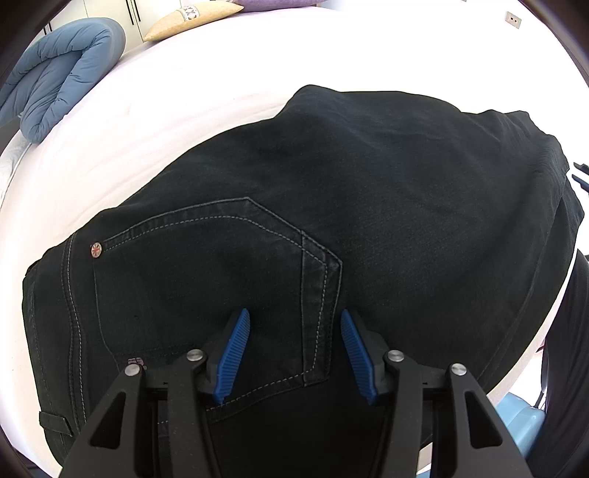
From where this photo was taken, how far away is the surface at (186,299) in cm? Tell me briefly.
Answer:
14.3 centimetres from the camera.
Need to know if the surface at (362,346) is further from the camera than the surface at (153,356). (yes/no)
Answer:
no
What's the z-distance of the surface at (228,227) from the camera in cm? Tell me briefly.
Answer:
Around 14.8 centimetres.
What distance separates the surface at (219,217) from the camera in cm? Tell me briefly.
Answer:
Roughly 15.0 centimetres.
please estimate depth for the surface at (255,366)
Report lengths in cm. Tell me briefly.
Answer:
Somewhere near 13.0 centimetres.
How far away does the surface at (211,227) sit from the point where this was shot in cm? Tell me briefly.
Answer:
The depth is 14.9 centimetres.
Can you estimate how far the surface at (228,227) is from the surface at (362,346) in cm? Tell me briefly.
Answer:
My estimate is 11.1 centimetres.
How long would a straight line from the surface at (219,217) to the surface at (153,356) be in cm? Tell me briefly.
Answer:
It's about 11.9 centimetres.
